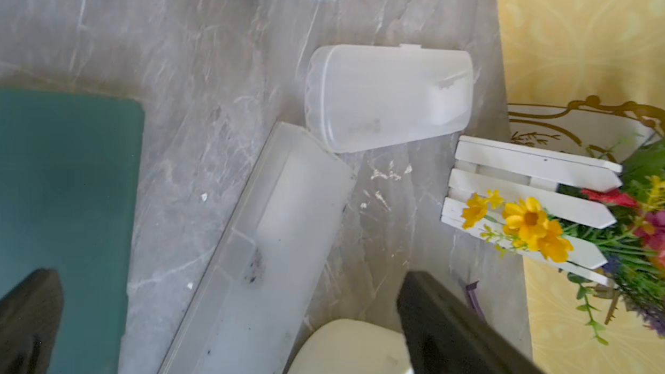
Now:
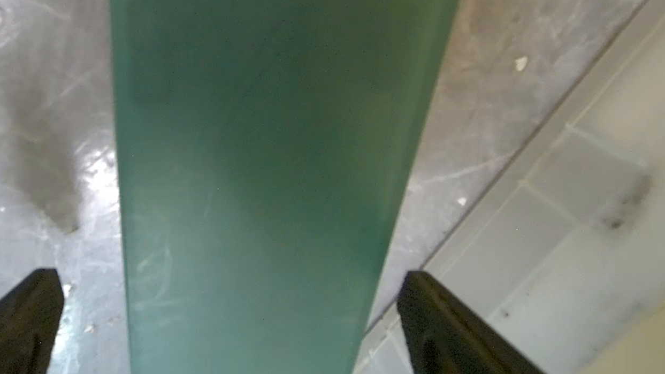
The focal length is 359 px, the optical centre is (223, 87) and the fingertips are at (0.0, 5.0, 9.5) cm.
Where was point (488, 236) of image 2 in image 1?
[201, 304]
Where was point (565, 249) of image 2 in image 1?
[230, 298]
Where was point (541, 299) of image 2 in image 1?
[227, 336]
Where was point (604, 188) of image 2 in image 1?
[242, 258]
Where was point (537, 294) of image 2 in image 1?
[223, 332]
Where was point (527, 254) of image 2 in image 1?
[215, 308]
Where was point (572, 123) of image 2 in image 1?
[233, 227]
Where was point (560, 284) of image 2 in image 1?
[236, 324]
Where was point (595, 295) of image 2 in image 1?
[258, 329]
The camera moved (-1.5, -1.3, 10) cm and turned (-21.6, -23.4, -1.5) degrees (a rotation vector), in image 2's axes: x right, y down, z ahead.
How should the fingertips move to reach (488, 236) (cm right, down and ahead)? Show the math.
In image 1: (201, 304)
Lens distortion: small
Corrected for the turn = (201, 304) rotated by (21.6, 23.4, 1.5) degrees = (343, 154)
Disparity in x = 343 - 488 = -145 px
Pixels from centre = 343 - 223 = 120 px
Depth = (focal length * move right - pixels from centre * move ahead) / disparity = (359 * (-1.5) - 120 * 10) / (-145) = (-538.5 - 1200) / (-145) = -1738.5 / (-145) = 12.0 cm
Right of the camera: about 8.8 cm
Down from the camera: about 4.7 cm
From the fingertips = (right, down, depth) - fingertips = (8.8, 4.7, 12.0) - (0.0, 5.0, 9.5) = (8.8, -0.3, 2.5) cm
If I closed now, would that point be between the fingertips? no
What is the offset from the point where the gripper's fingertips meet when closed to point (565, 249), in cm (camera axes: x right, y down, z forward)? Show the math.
In image 1: (230, 298)
Lens distortion: small
Corrected for the turn = (230, 298) rotated by (21.6, 23.4, 1.5) degrees = (373, 154)
Disparity in x = 373 - 565 = -192 px
Pixels from centre = 373 - 223 = 150 px
Depth = (focal length * move right - pixels from centre * move ahead) / disparity = (359 * (-1.5) - 150 * 10) / (-192) = (-538.5 - 1500) / (-192) = -2038.5 / (-192) = 10.6 cm
Right of the camera: about 10.1 cm
Down from the camera: about 4.5 cm
From the fingertips = (right, down, depth) - fingertips = (10.1, 4.5, 10.6) - (0.0, 5.0, 9.5) = (10.1, -0.5, 1.1) cm
If I closed now, would that point be between the fingertips? no
